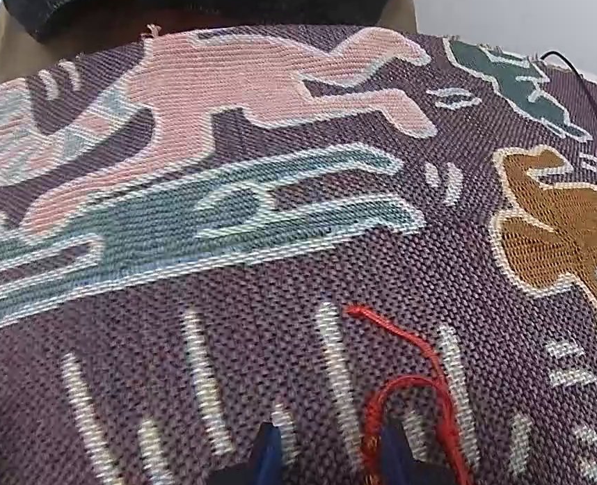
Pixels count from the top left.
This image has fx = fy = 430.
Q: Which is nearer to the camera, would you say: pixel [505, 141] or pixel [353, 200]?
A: Pixel [353, 200].
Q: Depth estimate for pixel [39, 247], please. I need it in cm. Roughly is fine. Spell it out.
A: Seventeen centimetres.
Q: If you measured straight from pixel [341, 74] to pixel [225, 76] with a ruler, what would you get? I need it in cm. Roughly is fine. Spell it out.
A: Eight centimetres.
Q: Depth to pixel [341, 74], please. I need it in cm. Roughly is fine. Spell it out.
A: Twenty-eight centimetres.
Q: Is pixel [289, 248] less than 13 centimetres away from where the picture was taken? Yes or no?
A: No.
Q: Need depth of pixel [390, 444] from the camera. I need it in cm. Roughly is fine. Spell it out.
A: Ten centimetres.
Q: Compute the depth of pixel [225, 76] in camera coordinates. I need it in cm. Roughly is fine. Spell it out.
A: Twenty-seven centimetres.
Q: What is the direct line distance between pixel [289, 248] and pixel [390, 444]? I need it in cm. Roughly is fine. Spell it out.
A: Nine centimetres.
